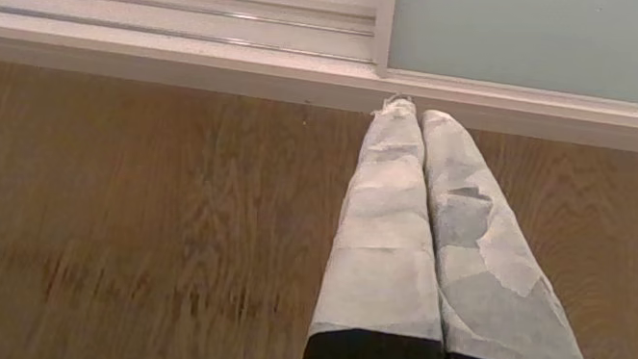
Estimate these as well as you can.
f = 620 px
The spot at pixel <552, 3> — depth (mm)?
606
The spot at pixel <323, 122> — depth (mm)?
827
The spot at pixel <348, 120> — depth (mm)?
827
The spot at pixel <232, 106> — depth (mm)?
839
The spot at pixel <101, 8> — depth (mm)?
814
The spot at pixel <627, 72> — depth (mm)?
681
